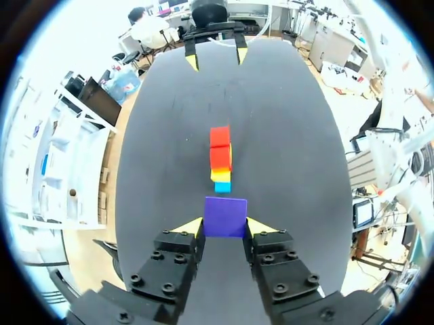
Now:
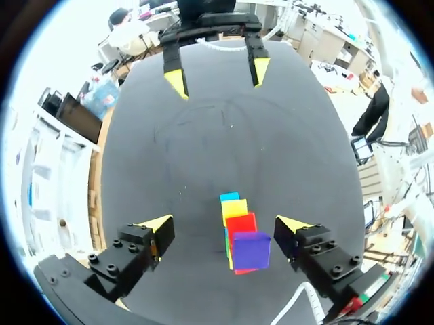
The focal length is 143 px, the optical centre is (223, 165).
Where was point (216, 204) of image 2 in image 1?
hidden
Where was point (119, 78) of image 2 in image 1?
[139, 69]
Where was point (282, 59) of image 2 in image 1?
[280, 54]
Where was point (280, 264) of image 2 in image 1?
[263, 208]
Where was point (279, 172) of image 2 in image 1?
[264, 130]
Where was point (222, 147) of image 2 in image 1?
[222, 111]
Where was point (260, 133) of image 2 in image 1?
[252, 103]
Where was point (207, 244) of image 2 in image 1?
[202, 180]
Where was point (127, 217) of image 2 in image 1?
[142, 160]
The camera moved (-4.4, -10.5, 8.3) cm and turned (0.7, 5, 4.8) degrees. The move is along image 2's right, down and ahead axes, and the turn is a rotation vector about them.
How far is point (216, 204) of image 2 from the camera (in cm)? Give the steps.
Same point in image 1: hidden, so can't triangulate
Depth by eye ≈ 25.7 cm
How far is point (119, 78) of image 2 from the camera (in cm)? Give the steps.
Same point in image 1: (139, 69)
Lens distortion: too large to triangulate
Depth by eye ≈ 144.1 cm
